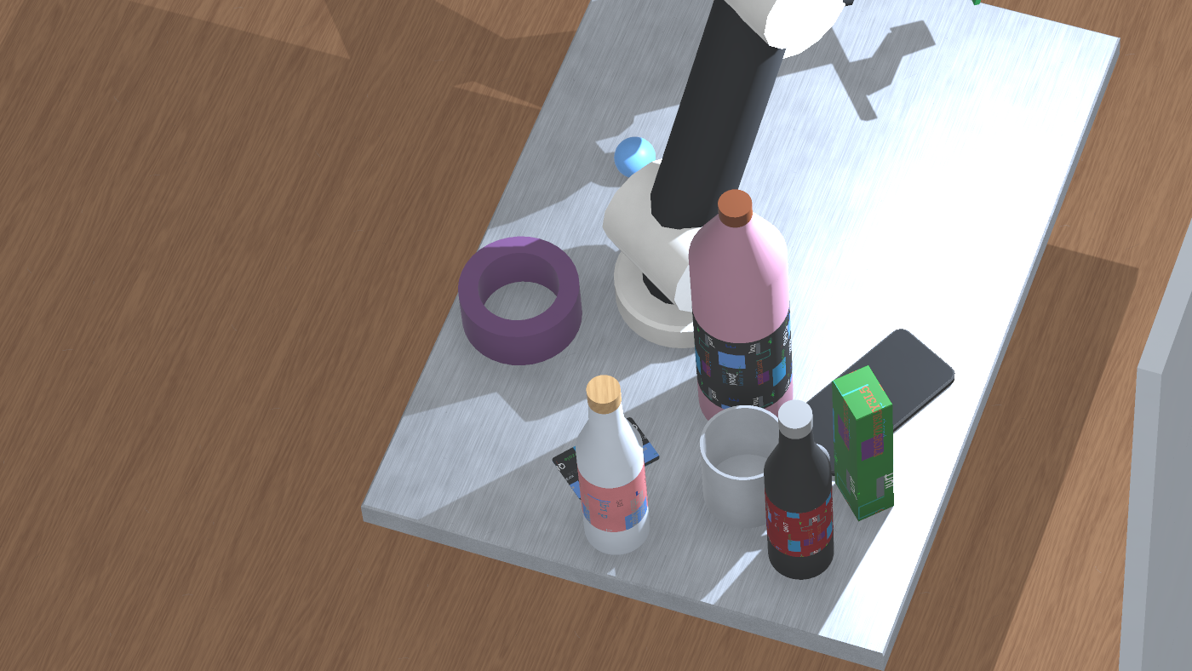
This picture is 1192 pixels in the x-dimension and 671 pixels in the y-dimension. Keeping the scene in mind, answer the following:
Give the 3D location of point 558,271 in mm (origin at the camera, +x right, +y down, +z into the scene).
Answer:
(-35, -60, 4722)

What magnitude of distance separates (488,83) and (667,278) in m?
1.297

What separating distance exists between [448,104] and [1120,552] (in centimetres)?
97.5

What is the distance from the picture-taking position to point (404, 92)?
5892 millimetres

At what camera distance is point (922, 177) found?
4817 mm

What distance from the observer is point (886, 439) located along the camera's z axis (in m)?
4.516

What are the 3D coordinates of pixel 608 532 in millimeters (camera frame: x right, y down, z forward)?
(11, 178, 4573)

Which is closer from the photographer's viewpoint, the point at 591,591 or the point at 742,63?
the point at 742,63

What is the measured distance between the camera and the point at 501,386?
4712 millimetres

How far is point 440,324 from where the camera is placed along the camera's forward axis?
224.77 inches

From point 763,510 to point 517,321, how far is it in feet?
0.987

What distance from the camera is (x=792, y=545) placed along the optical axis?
14.863 feet

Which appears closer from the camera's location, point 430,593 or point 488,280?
point 488,280

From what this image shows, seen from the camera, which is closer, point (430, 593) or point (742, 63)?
point (742, 63)

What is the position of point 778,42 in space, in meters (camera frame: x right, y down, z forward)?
(0.161, -0.258, 4.448)

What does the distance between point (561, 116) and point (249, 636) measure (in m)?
0.887

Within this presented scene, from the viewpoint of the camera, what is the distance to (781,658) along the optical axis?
544.5 centimetres

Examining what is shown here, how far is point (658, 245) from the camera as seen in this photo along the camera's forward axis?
4.633 m

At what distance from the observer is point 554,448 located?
4.671 meters

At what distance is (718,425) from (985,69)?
518 mm

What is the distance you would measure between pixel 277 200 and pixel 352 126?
13.2 centimetres
